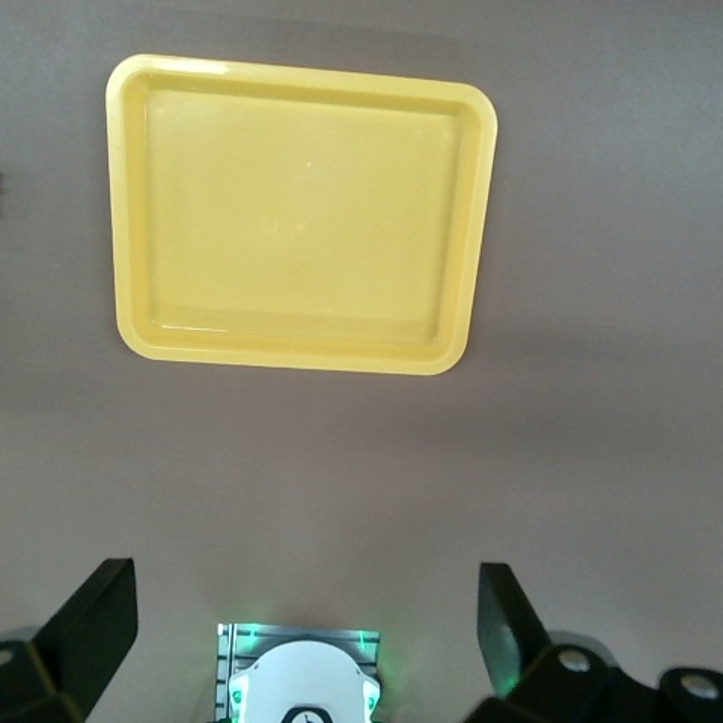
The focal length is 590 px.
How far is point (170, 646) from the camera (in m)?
0.700
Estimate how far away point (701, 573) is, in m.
0.702
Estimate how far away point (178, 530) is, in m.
0.648
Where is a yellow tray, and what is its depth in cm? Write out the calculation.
Location: (300, 207)
Endpoints: (111, 203), (481, 233)
Size in pixels = √((481 - 111)² + (233 - 203)²) = 371 px
Physical size ≈ 33.2 cm
Distance from the camera = focal length · physical size / size in pixels = 590 · 33.2 / 371 = 52.8 cm
